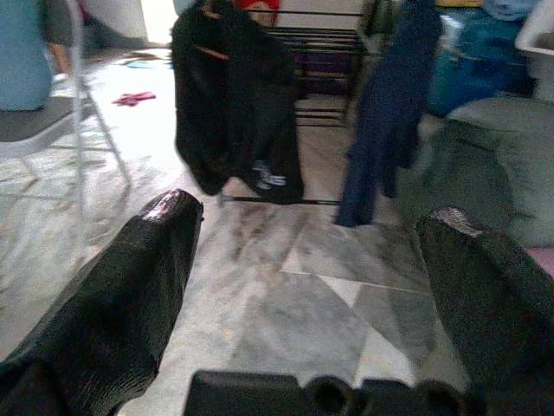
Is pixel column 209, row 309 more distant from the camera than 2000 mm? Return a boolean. False
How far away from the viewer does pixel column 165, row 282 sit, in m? Roughly 0.074 m.
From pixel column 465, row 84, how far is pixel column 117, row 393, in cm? I'd say 101.5 cm.
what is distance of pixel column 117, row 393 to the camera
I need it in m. 0.065 m, roughly.
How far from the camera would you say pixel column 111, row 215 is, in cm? I'd say 118.3 cm.
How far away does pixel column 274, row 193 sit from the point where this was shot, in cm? That's 75.6 cm.
